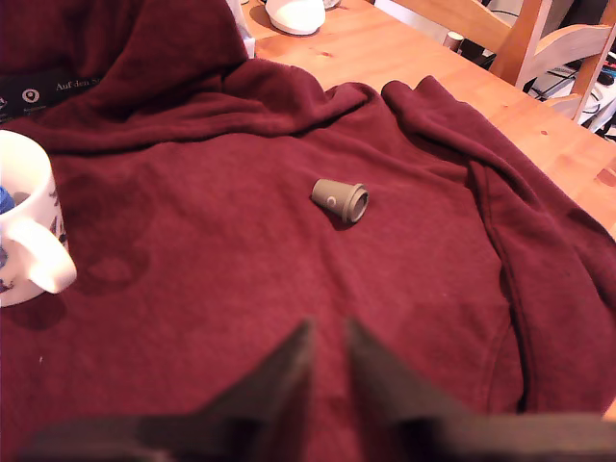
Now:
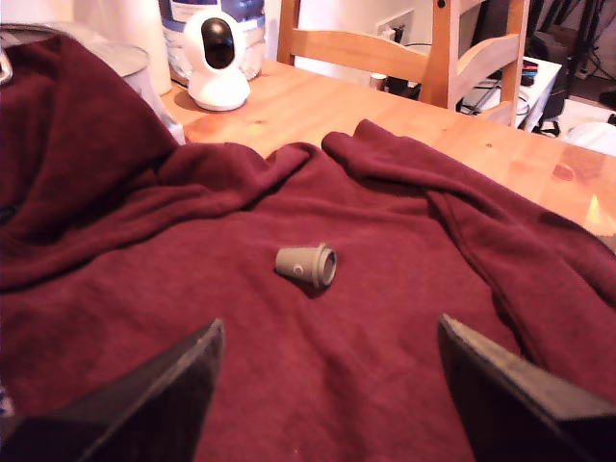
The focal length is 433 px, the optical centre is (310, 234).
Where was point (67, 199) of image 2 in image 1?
[141, 85]
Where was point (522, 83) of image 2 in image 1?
[598, 79]
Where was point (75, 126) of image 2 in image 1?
[162, 17]
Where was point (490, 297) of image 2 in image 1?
[498, 270]
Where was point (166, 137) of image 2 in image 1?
[240, 47]
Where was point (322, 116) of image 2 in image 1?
[389, 64]
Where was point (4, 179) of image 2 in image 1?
[90, 51]
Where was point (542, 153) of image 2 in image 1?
[593, 154]
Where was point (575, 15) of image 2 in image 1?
out of view
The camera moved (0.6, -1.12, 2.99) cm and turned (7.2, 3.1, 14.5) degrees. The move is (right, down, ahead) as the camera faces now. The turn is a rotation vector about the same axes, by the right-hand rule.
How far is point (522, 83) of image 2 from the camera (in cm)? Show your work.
Same point in image 1: (598, 79)
Lens distortion: small
Without the rotation = (598, 79) rotated by (-7.2, -3.1, -14.5) degrees = (517, 83)
Shift in x = 517 - 522 = -5 px, too small to triangulate
Estimated depth ≈ 160.7 cm
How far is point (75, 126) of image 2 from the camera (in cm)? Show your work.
Same point in image 1: (162, 17)
Lens distortion: small
Without the rotation = (162, 17) rotated by (-7.2, -3.1, -14.5) degrees = (101, 122)
Shift in x = 101 - 75 = 26 px
Pixels from centre = 101 - 310 = -209 px
Depth = (focal length × move right - pixels from centre × move ahead) / shift = (433 × 0.6 - (-209) × 2.99) / 26 = (259.8 - (-624.91)) / 26 = 884.71 / 26 = 34.0 cm
